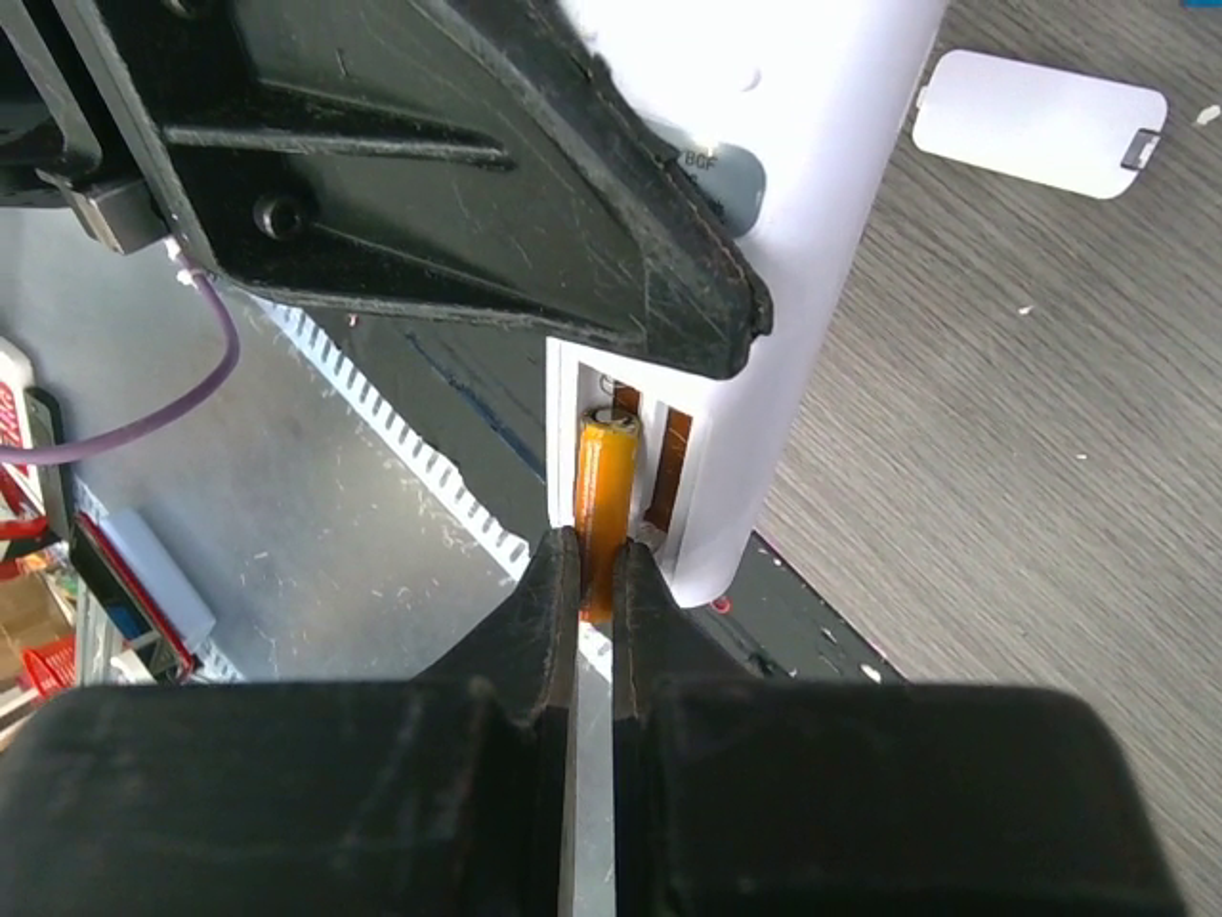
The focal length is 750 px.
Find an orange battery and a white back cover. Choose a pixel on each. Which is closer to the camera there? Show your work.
Orange battery: pixel (606, 493), depth: about 13.6 cm
White back cover: pixel (1035, 119), depth: about 20.2 cm
Compare the depths: 13.6 < 20.2
Closer: orange battery
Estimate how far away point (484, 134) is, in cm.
8.6
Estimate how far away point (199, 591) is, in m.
0.599
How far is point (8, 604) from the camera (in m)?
2.332
